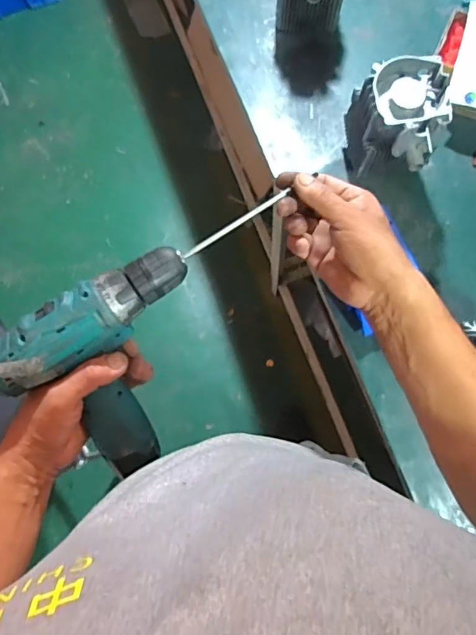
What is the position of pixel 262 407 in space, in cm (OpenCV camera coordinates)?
(7.8, 27.3, 152.9)

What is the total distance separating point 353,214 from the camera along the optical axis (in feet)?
1.329

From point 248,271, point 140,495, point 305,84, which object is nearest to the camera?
point 140,495

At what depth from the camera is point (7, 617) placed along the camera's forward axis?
0.856 feet

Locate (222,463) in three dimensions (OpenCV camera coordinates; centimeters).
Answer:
(-1.2, 11.5, 39.7)

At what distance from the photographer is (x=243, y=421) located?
5.056ft

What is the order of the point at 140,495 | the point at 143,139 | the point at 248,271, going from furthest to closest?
the point at 143,139 → the point at 248,271 → the point at 140,495

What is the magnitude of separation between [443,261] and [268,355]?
767 millimetres

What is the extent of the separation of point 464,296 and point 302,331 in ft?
2.164

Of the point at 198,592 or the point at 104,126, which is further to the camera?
the point at 104,126

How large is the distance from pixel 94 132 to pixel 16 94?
1.195 ft

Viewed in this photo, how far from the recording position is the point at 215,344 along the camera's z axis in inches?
62.00

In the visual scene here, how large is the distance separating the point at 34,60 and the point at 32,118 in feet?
0.983

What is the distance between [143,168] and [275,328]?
775mm

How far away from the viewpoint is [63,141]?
174.3 centimetres

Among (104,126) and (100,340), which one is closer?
(100,340)

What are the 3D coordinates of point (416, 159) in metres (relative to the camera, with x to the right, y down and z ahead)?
(0.273, -0.242, 0.711)

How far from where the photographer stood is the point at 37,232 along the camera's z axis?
5.483 ft

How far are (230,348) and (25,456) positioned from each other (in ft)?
3.799

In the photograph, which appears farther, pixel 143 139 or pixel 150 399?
pixel 143 139

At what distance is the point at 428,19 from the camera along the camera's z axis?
961mm

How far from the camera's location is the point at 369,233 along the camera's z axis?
399mm

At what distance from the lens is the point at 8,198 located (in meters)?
1.686
